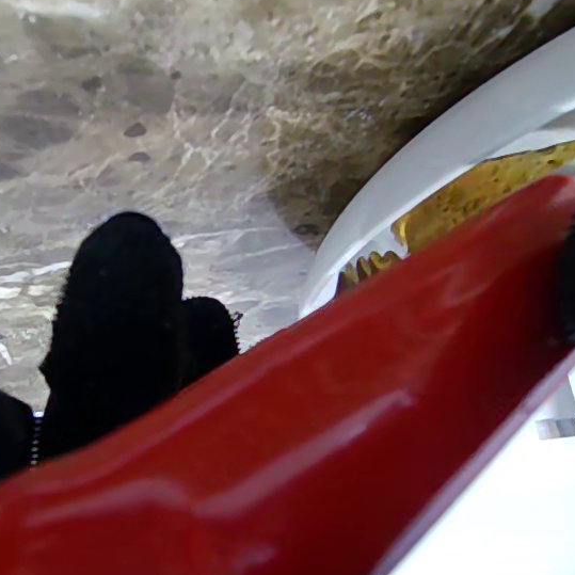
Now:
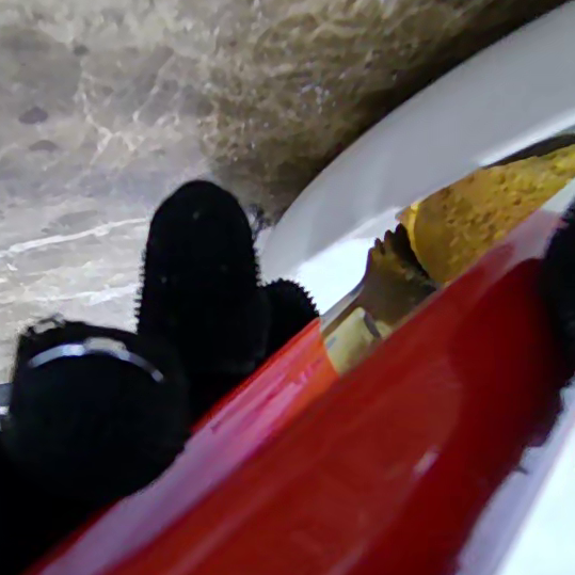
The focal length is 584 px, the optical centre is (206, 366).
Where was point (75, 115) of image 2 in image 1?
[166, 131]
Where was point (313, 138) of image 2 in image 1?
[360, 160]
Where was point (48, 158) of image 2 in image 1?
[142, 168]
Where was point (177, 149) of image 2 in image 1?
[245, 166]
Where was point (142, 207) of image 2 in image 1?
[211, 221]
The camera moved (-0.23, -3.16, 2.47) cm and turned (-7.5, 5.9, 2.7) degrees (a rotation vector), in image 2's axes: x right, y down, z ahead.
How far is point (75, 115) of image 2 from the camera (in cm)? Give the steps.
Match in image 1: (166, 131)
Lens distortion: small
Without the rotation = (166, 131) rotated by (7.5, -5.9, -2.7) degrees = (86, 36)
Disparity in y = 36 - 115 = -79 px
Pixels from centre = 36 - 366 = -330 px
Depth = (focal length × move down - pixels from centre × move ahead) / disparity = (584 × (-3.16) - (-330) × 2.47) / (-79) = (-1845.44 - (-815.1)) / (-79) = -1030.34 / (-79) = 13.0 cm
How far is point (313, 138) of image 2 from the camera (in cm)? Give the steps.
Match in image 1: (360, 160)
Lens distortion: small
Without the rotation = (360, 160) rotated by (7.5, -5.9, -2.7) degrees = (292, 69)
Disparity in y = 69 - 138 = -69 px
Pixels from centre = 69 - 366 = -297 px
Depth = (focal length × move down - pixels from centre × move ahead) / disparity = (584 × (-3.16) - (-297) × 2.47) / (-69) = (-1845.44 - (-733.59)) / (-69) = -1111.85 / (-69) = 16.1 cm
